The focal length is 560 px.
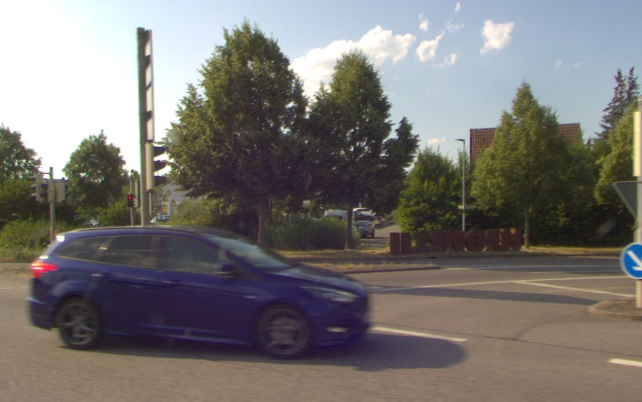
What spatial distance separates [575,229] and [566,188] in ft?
18.9

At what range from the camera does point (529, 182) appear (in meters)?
29.9

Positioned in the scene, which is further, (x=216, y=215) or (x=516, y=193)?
(x=216, y=215)

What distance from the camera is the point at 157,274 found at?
6619 millimetres

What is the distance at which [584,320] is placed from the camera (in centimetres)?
927

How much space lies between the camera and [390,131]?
27431 millimetres

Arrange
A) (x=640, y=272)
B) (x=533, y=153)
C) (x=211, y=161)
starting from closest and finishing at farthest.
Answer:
(x=640, y=272)
(x=211, y=161)
(x=533, y=153)

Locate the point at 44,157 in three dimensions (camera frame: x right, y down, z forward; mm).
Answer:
(-25434, -3806, 50926)

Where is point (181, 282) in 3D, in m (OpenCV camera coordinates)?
(-1.63, 0.92, 6.50)

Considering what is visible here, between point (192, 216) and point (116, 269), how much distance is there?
2782 centimetres

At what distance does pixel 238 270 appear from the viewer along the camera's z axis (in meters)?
6.52

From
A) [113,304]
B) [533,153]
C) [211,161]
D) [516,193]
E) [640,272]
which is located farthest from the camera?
[533,153]

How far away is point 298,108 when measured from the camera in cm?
2527

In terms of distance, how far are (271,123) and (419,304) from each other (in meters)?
19.1

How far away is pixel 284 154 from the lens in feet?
76.4

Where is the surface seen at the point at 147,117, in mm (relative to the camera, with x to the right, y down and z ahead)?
(-4552, -2104, 14671)

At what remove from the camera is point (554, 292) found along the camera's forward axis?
13597mm

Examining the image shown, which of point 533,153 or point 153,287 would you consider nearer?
point 153,287

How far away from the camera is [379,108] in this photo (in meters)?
26.9

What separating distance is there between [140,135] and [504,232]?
19588 millimetres

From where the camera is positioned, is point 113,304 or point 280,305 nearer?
point 280,305

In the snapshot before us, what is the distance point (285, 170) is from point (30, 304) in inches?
666

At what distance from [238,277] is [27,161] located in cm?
5087
